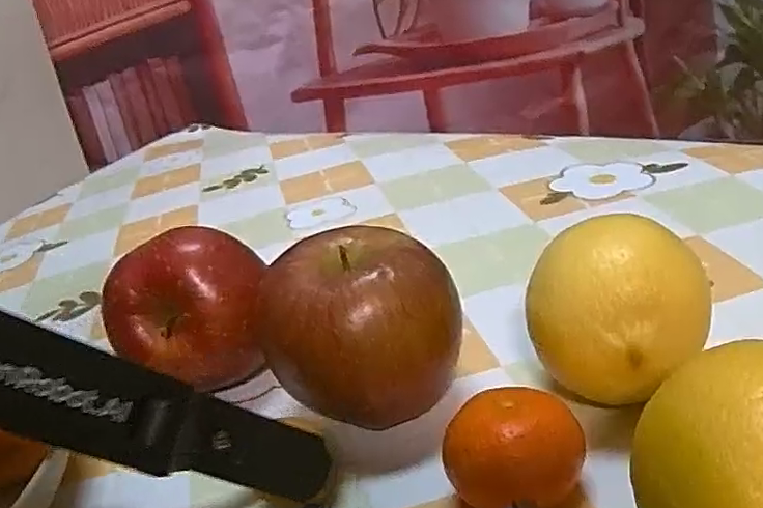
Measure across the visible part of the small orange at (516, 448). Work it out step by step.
True span ≈ 3.7 cm
Edge pixels: (443, 458), (585, 440)
Span in the image = √((585 - 443)² + (458 - 440)²) = 143 px
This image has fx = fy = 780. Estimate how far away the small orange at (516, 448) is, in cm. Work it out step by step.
Distance = focal length × true span / span in the image = 780 × 3.7 / 143 = 20.2 cm
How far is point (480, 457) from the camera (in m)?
0.19
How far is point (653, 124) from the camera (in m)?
1.01
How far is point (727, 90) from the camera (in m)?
1.00
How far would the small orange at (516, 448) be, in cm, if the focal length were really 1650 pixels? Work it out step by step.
Distance = focal length × true span / span in the image = 1650 × 3.7 / 143 = 42.7 cm
